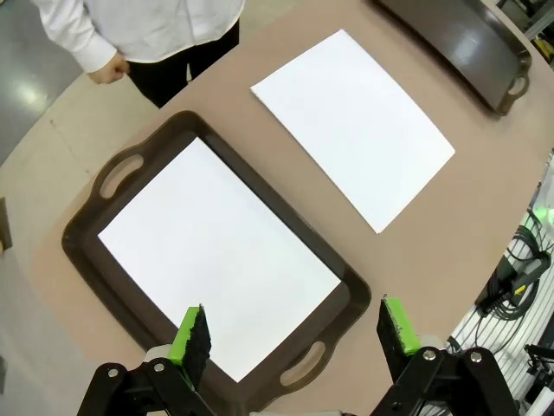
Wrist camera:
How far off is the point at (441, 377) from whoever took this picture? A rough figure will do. It's roughly 3 inches from the lens.
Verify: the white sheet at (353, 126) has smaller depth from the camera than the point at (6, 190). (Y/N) Y
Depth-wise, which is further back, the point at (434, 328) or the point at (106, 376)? Farther: the point at (434, 328)
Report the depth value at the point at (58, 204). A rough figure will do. Roughly 50 inches from the viewpoint.
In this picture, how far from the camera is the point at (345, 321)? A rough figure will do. Its depth is about 16 inches.
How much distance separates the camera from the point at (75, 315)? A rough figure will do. It's roughly 16 inches from the lens.
